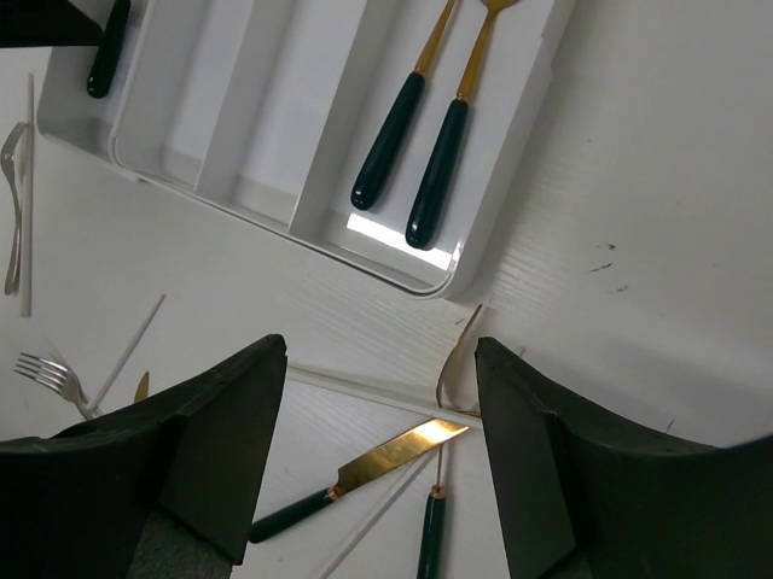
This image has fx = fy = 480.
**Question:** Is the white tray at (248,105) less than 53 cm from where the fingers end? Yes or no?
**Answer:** Yes.

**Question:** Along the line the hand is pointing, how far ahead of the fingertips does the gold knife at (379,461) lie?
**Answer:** 2.1 cm.

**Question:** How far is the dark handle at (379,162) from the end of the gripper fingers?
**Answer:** 15.3 cm.

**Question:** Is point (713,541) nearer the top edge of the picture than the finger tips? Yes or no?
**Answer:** No.

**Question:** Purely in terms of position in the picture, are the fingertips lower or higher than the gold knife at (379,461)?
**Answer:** Higher.

